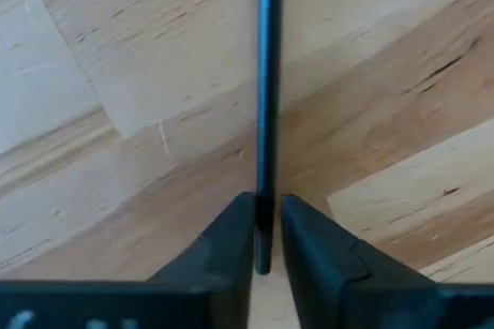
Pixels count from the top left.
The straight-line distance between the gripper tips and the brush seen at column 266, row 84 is 4.1 cm.
